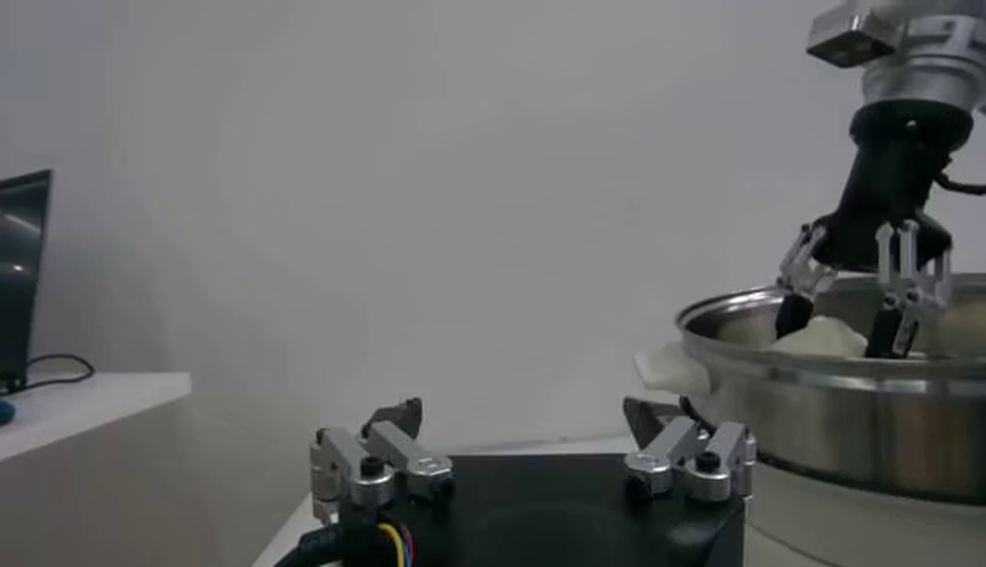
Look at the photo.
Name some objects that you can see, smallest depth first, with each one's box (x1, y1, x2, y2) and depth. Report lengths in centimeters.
- stainless steel steamer pot: [678, 274, 986, 504], 24.8 cm
- white electric cooker base: [747, 465, 986, 567], 29.1 cm
- black monitor: [0, 171, 52, 393], 61.8 cm

